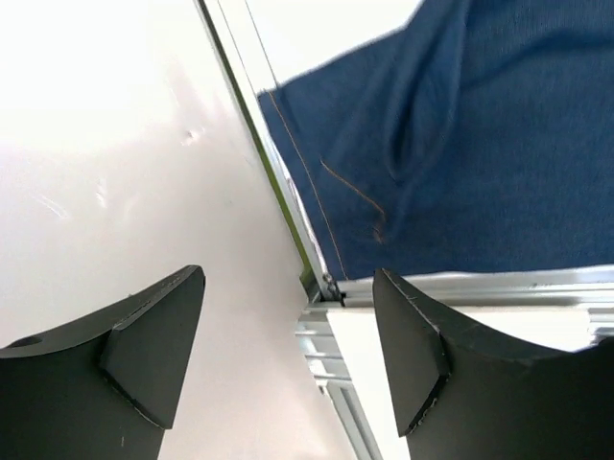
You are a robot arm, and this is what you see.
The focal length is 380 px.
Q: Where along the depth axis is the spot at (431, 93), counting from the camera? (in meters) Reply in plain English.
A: 0.214 m, roughly.
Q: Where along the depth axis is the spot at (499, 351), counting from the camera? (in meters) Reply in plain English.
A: 0.068 m, roughly.
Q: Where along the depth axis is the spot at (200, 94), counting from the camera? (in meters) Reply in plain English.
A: 0.279 m, roughly.
